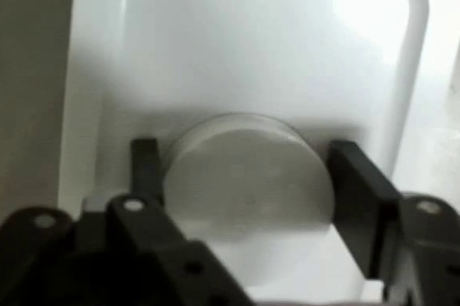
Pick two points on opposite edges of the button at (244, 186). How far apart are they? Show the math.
Actual size ≈ 5.0 cm
Opposite edges: (188, 131), (312, 254)
Size in pixels = sqrt((312 - 188)^2 + (254 - 131)^2) = 175 px
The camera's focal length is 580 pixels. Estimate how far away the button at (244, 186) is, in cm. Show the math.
Distance from the camera = focal length * actual size / size in pixels = 580 * 5.0 / 175 = 16.6 cm
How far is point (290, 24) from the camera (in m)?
0.16
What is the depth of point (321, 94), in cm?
16.8
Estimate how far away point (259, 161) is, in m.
0.16
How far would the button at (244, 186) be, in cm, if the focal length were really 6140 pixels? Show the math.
Distance from the camera = focal length * actual size / size in pixels = 6140 * 5.0 / 175 = 175.4 cm
